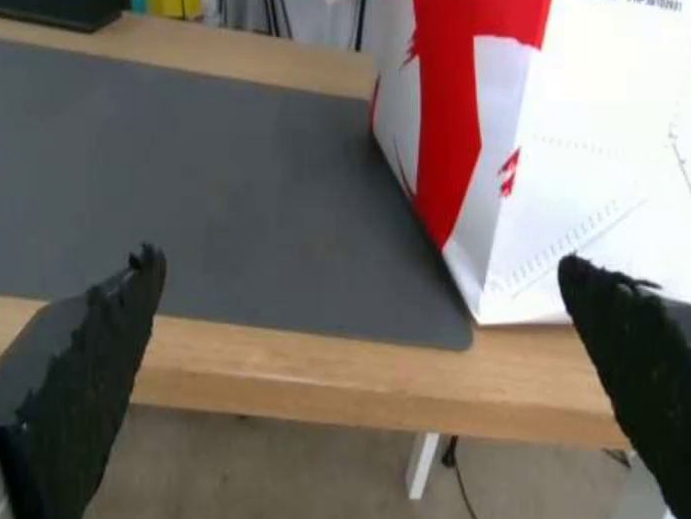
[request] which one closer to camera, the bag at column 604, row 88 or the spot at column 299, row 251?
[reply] The bag at column 604, row 88.
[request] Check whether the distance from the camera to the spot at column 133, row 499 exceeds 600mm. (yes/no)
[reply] Yes.
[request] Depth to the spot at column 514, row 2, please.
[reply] 257mm.
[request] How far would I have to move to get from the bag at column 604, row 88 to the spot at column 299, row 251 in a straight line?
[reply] 202mm.
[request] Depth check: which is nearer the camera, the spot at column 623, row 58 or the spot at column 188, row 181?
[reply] The spot at column 623, row 58.
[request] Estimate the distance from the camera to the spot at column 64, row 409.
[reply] 80mm.
